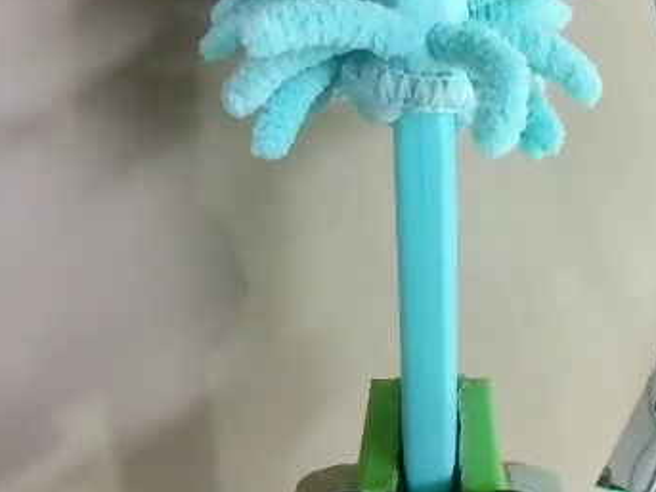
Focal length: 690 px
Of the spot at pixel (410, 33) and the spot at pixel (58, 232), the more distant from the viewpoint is the spot at pixel (58, 232).
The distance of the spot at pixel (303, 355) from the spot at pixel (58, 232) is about 7.6cm.
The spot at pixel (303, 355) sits 18.7cm from the camera.
